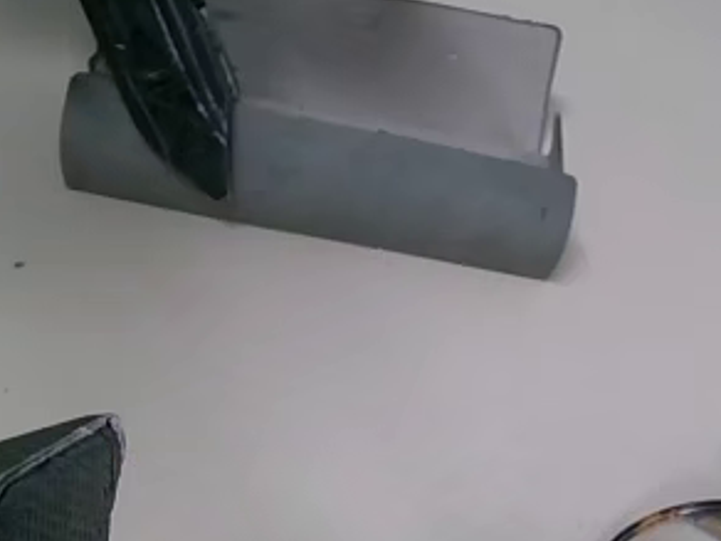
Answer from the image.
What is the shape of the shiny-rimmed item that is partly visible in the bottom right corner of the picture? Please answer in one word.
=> Round
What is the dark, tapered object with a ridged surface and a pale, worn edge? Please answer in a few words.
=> A gripper finger
Is pixel (x=465, y=240) less than 10 cm out from the lens?
=> No.
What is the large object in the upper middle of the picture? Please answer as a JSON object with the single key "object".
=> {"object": "grey open container"}
Taking 64 cm as the threshold, is the open case located at (x=351, y=139) beyond it from the camera?
=> No.
